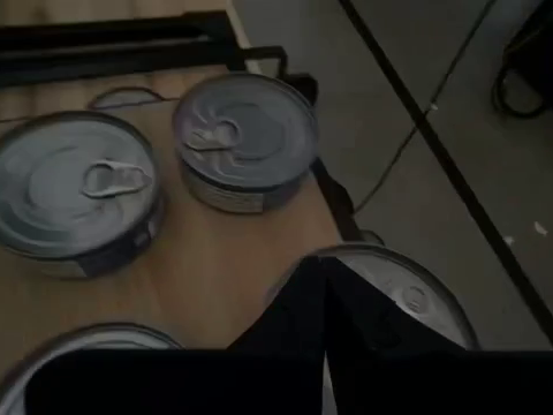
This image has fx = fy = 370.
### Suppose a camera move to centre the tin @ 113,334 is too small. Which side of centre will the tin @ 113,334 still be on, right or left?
left

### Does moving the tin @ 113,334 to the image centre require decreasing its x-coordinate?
no

